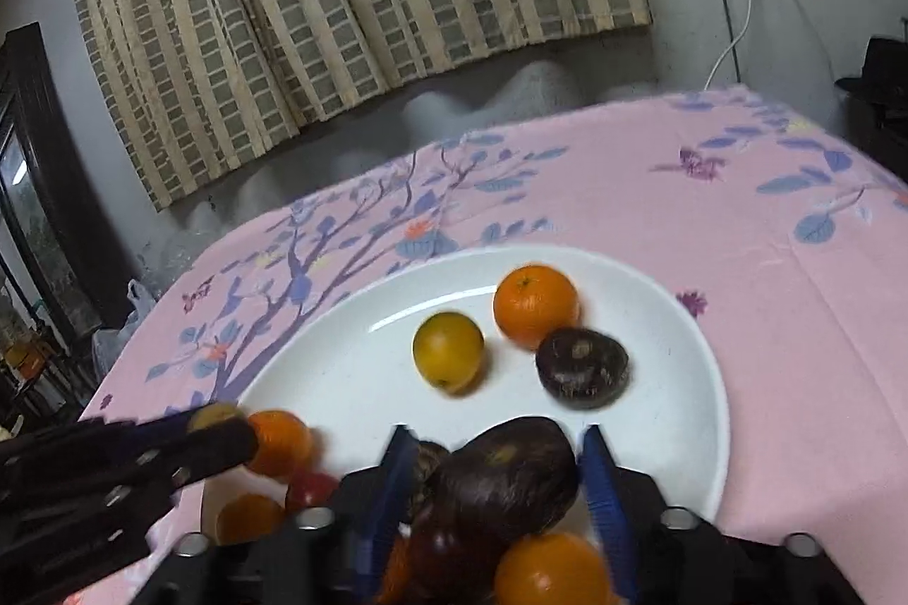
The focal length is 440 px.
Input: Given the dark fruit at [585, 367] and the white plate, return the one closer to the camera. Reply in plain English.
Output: In the comparison between the dark fruit at [585, 367] and the white plate, the closer to the camera is the dark fruit.
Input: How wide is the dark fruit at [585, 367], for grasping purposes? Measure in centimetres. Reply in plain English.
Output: From the image, the width of the dark fruit at [585, 367] is estimated at 4.3 centimeters.
